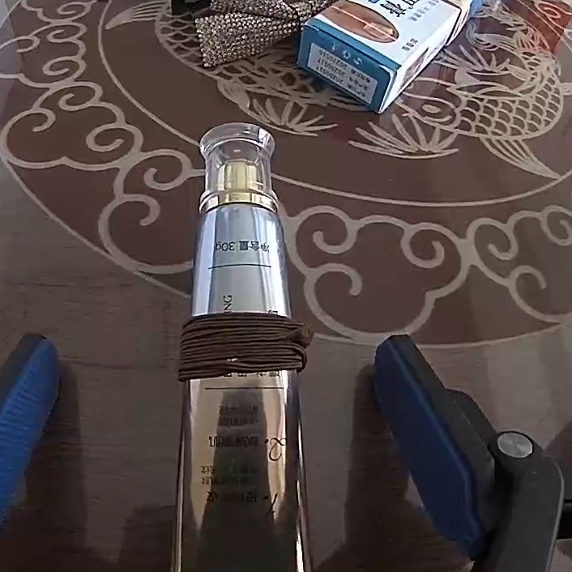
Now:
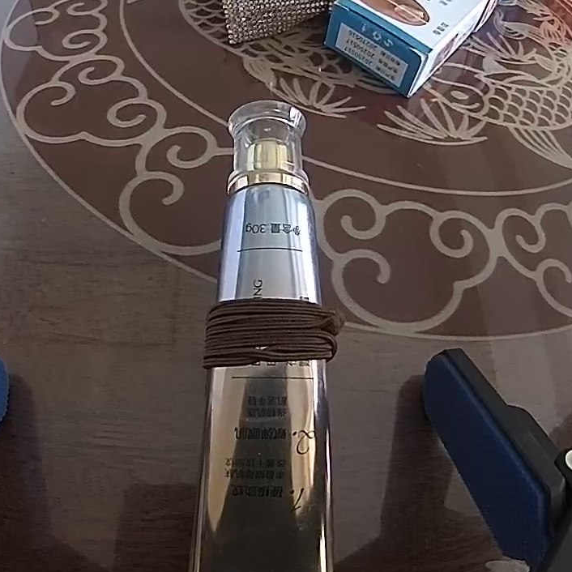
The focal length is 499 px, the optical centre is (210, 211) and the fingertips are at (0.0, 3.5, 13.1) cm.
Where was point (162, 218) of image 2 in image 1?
[140, 238]
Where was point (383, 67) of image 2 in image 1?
[354, 85]
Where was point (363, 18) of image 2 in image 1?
[332, 37]
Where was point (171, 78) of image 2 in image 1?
[147, 102]
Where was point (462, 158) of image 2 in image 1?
[433, 171]
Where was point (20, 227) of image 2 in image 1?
[3, 251]
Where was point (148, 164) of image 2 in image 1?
[126, 187]
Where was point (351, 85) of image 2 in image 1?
[323, 104]
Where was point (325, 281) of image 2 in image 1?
[296, 295]
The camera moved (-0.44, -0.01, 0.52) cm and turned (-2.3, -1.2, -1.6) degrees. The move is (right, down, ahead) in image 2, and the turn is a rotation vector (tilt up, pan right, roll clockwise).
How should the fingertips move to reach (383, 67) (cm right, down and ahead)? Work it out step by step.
In image 1: (354, 85)
Lens distortion: too large to triangulate
Estimated depth ≈ 17.2 cm
Right of the camera ≈ 6.4 cm
Down from the camera ≈ -5.3 cm
From the fingertips = (right, down, depth) - fingertips = (6.4, -5.3, 17.2) - (0.0, 3.5, 13.1) = (6.4, -8.8, 4.1) cm
Would closing now pinch that exact spot? no
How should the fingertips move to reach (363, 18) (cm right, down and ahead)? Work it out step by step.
In image 1: (332, 37)
Lens distortion: too large to triangulate
Estimated depth ≈ 16.5 cm
Right of the camera ≈ 5.5 cm
Down from the camera ≈ -7.0 cm
From the fingertips = (right, down, depth) - fingertips = (5.5, -7.0, 16.5) - (0.0, 3.5, 13.1) = (5.5, -10.5, 3.4) cm
Would closing now pinch that exact spot? no
